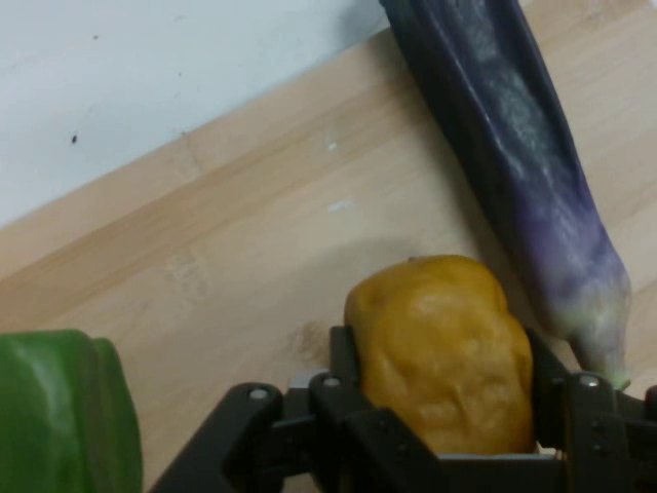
Depth order question: does the point at (580, 414) come after the point at (85, 431) going away from the camera? Return JSON.
Answer:
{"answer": false}
What is the true 3D distance from the point at (146, 403) to the yellow pepper located at (443, 353), in inches? Return JSON.
Answer:
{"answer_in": 5}
Which one is farther, camera-wise: the point at (384, 457) or the yellow pepper located at (443, 353)? Return JSON.
Answer:
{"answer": "yellow pepper located at (443, 353)"}
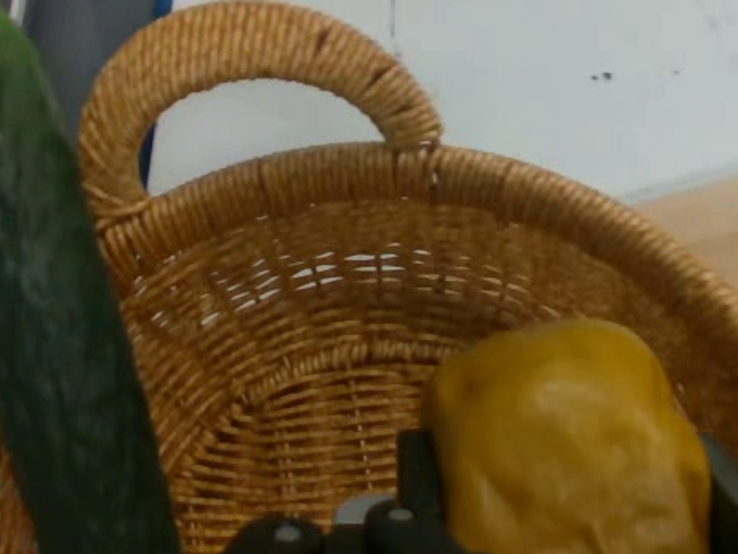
Depth order question: does the point at (361, 381) come after the yellow pepper located at (575, 470) going away from the camera? Return JSON.
Answer:
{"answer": true}
What is the true 3D distance from the yellow pepper located at (575, 470) to the point at (284, 307), in inches? Return JSON.
Answer:
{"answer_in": 8}
Which one is farther, camera-wise: the point at (143, 265) or the point at (703, 364)? Return JSON.
Answer:
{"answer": "point at (143, 265)"}
